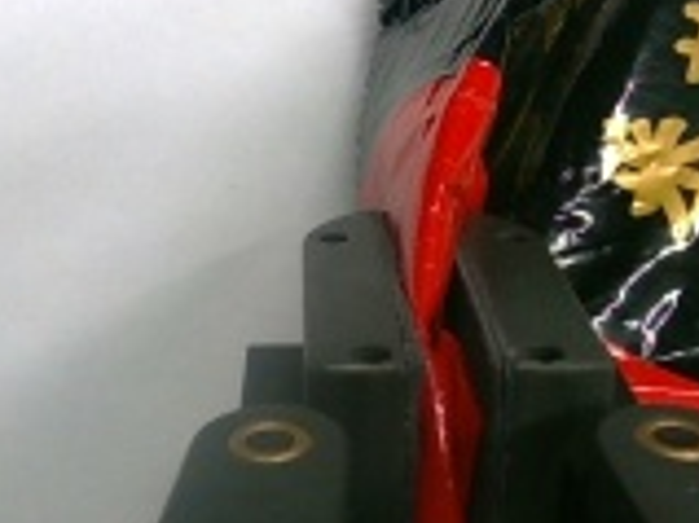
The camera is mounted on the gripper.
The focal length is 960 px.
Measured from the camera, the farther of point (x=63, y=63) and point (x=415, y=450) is point (x=63, y=63).
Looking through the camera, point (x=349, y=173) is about 0.134 metres away.
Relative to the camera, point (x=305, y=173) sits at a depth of 0.132 metres.
